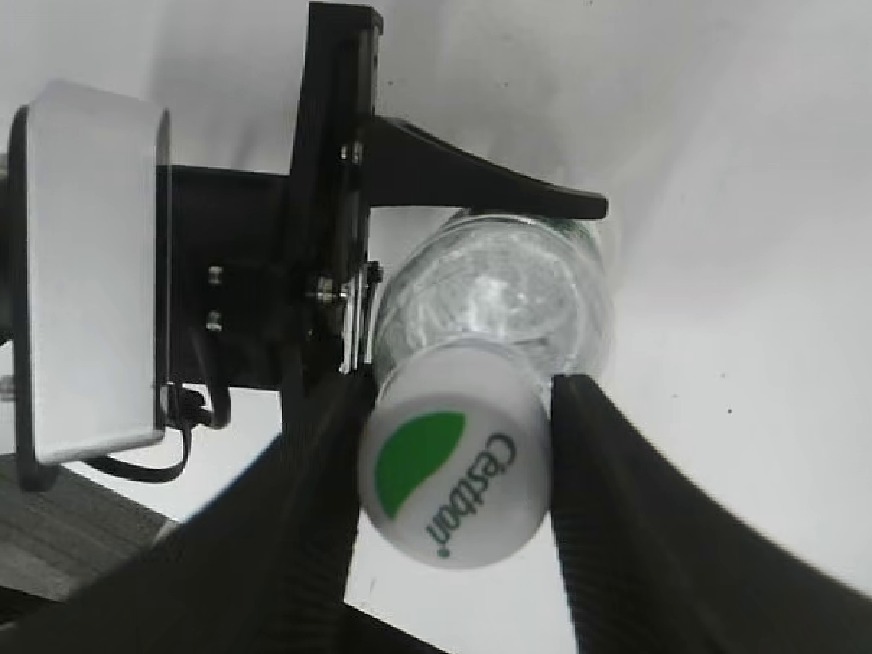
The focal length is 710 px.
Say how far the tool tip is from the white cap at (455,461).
0.7 in.

